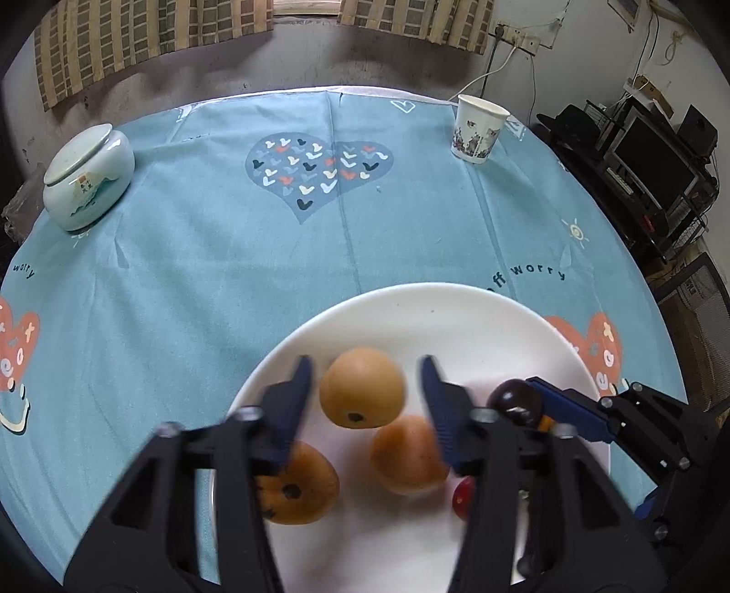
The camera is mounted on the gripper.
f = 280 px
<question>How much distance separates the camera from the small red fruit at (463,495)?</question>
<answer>4.4 in</answer>
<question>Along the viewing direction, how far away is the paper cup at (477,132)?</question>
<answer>11.6 in</answer>
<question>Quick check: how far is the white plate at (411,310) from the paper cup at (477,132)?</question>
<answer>10.7 in</answer>
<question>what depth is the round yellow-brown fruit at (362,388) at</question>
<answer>4.1 in</answer>
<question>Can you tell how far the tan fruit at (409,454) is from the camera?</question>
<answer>4.6 in</answer>
